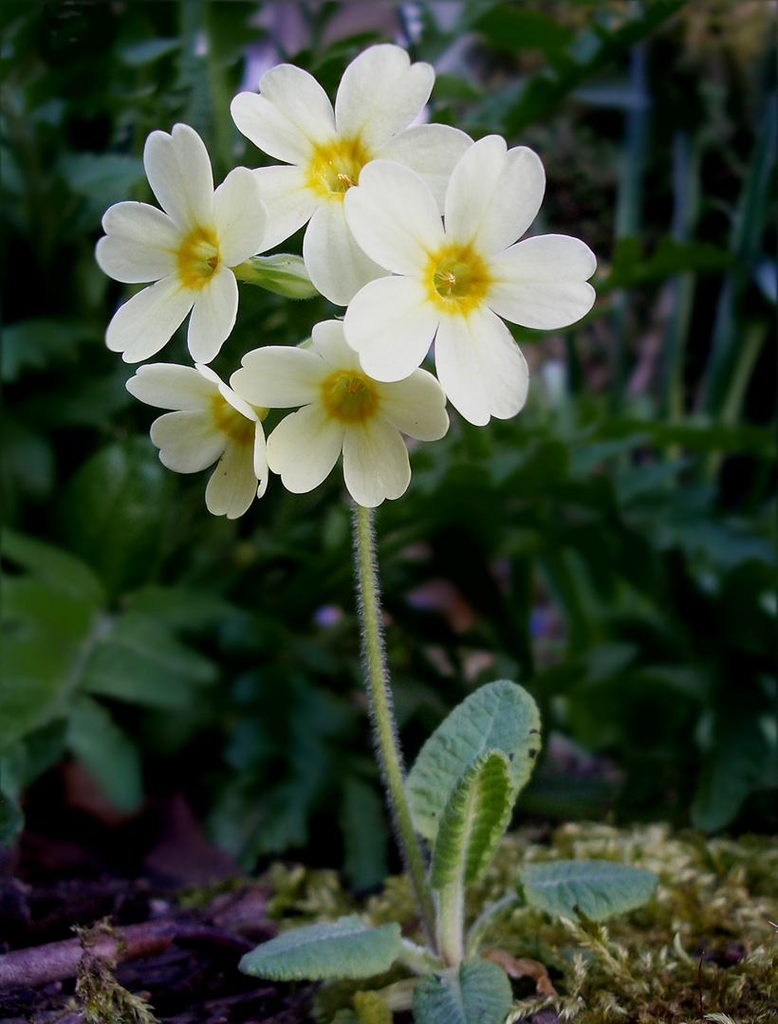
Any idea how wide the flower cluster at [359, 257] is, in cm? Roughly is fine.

Approximately 4 cm.

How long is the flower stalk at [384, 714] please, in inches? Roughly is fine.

Approximately 2 in.

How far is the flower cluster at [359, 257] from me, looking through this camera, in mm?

Approximately 116 mm.

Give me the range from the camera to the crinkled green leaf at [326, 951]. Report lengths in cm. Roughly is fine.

Approximately 12 cm.

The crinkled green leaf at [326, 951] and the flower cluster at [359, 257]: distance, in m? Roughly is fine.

Approximately 0.06 m.

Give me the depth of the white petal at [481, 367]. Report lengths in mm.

Approximately 114 mm.

